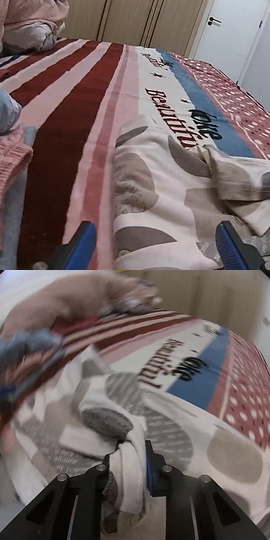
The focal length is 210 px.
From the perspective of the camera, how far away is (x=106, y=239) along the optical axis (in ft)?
0.544

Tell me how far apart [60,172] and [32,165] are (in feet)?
0.118

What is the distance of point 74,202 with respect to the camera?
0.634ft

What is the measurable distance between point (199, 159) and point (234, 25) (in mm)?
2863

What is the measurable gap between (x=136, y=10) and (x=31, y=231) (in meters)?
2.063

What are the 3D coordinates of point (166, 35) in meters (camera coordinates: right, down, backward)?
(0.282, -0.995, -1.927)

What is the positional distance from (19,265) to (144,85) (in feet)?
1.722

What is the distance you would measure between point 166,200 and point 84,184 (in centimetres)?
8.8

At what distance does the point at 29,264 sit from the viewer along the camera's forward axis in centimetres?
12.9

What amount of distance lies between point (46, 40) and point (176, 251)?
35.04 inches

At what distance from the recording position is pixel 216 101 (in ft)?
2.014

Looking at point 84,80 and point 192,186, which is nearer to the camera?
point 192,186

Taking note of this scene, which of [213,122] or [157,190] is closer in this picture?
[157,190]

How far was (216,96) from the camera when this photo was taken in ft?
2.205

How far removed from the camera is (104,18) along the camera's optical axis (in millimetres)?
1790

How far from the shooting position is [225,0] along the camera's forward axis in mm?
2170

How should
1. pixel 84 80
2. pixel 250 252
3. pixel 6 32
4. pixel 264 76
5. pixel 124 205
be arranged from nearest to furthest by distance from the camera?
pixel 250 252
pixel 124 205
pixel 84 80
pixel 6 32
pixel 264 76

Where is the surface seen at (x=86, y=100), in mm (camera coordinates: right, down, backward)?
(-96, -70, -416)

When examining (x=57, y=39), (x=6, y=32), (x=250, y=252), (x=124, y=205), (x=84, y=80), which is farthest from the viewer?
(x=57, y=39)

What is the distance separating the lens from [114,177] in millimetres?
213

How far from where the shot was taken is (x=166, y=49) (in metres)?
2.004

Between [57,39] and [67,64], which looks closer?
[67,64]

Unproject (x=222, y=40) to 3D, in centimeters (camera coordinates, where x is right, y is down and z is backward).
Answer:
(111.4, -130.8, -247.8)
